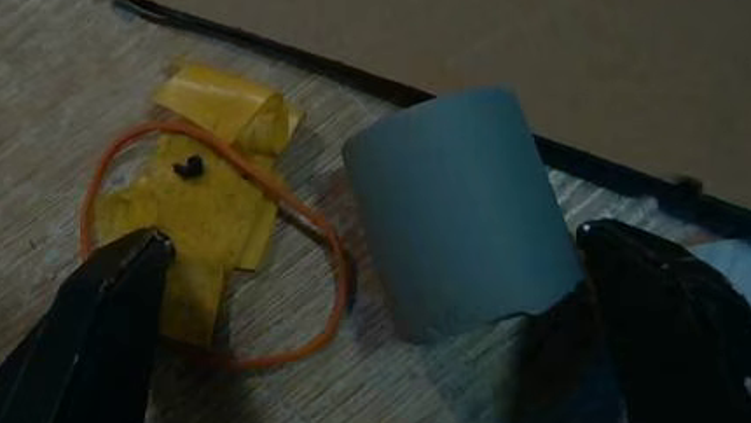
Do you know how wide the small grey cylinder is? Answer: 2.8 cm
Which is closest to the camera between the small grey cylinder and the brown cardboard strip? Answer: The small grey cylinder
